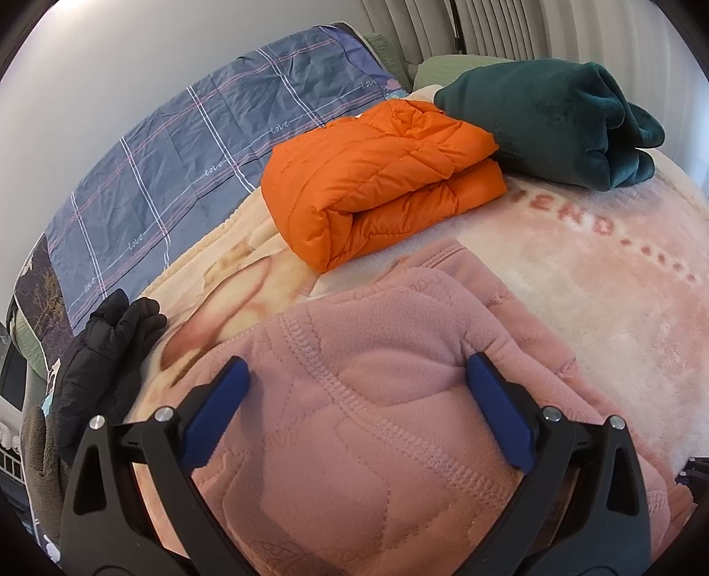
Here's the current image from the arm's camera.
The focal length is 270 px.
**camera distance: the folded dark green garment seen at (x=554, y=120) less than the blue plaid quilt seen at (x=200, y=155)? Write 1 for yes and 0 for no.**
1

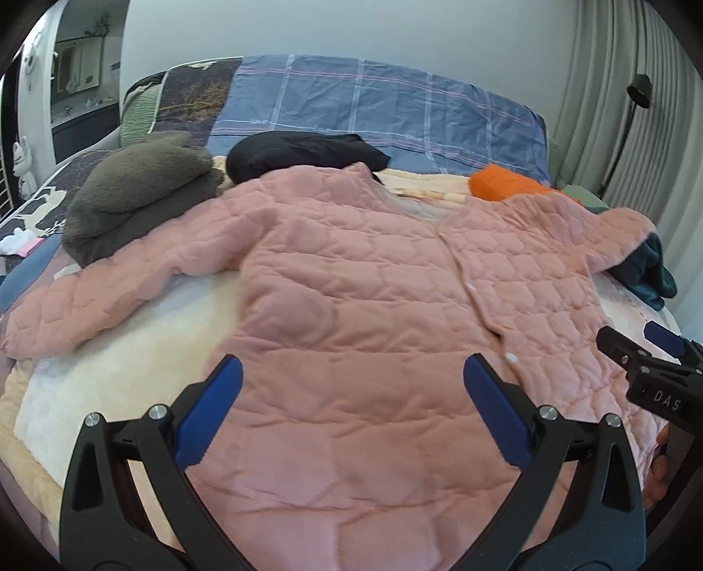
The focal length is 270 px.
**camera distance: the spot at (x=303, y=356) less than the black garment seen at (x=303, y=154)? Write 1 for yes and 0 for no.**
1

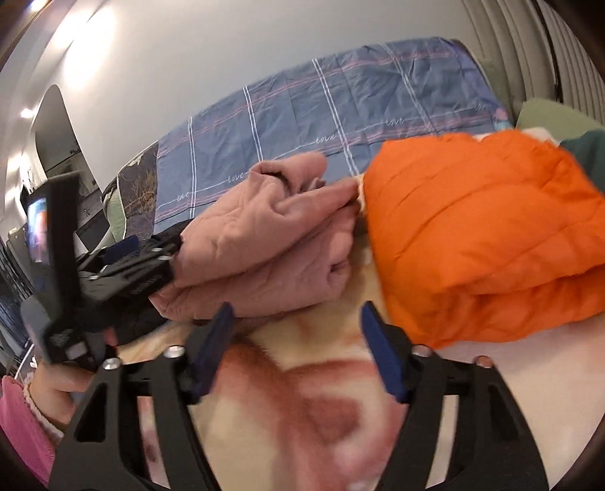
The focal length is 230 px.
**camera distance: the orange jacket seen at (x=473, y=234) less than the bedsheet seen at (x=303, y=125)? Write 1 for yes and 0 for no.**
1

